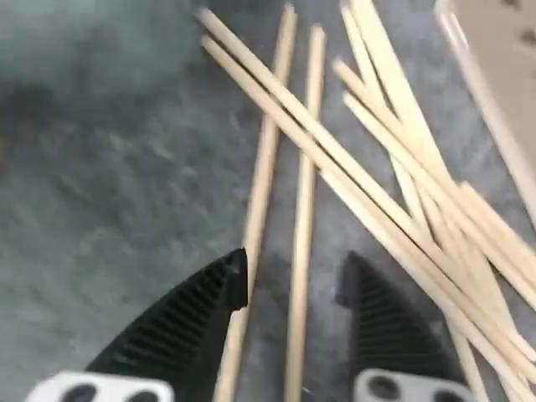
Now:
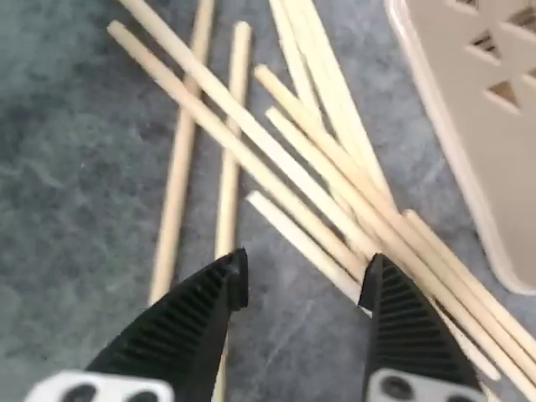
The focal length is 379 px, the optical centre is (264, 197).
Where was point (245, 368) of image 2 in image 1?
[324, 320]
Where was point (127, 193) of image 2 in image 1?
[225, 168]
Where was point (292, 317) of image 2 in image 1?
hidden
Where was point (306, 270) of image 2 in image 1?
[375, 236]
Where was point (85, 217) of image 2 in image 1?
[191, 187]
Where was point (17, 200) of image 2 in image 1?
[138, 172]
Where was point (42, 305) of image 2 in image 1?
[156, 259]
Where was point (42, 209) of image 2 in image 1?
[157, 180]
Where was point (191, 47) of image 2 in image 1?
[275, 49]
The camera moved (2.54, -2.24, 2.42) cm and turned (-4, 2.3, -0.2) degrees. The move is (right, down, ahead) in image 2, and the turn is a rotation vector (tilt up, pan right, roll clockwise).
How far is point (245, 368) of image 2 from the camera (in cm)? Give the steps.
In image 1: (324, 320)
Lens distortion: small
Without the rotation = (324, 320) rotated by (4, -2.3, 0.2) degrees = (307, 291)
Parallax in y = 291 - 368 = -77 px
Pixels from centre = 291 - 197 = 94 px
Depth = (focal length × move down - pixels from centre × move ahead) / parallax = (379 × (-2.24) - 94 × 2.42) / (-77) = (-848.96 - 227.48) / (-77) = -1076.44 / (-77) = 14.0 cm
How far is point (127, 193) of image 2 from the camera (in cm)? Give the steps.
In image 1: (225, 168)
Lens distortion: small
Without the rotation = (225, 168) rotated by (4, -2.3, 0.2) degrees = (209, 141)
Parallax in x = 209 - 127 = 82 px
Pixels from centre = 209 - 264 = -55 px
Depth = (focal length × move right - pixels from centre × move ahead) / parallax = (379 × 2.54 - (-55) × 2.42) / 82 = (962.66 - (-133.1)) / 82 = 1095.76 / 82 = 13.4 cm
